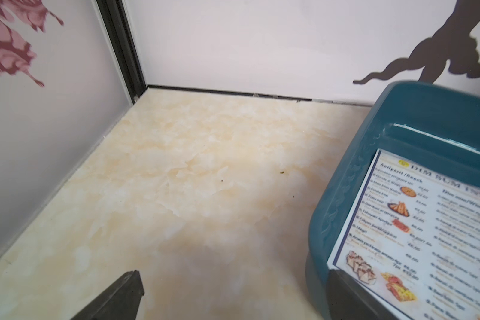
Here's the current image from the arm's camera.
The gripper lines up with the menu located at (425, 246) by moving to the right.
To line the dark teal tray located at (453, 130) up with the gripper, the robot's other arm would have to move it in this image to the left.
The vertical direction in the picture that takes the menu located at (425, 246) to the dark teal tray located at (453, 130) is up.
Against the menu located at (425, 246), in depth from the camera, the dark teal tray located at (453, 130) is farther.
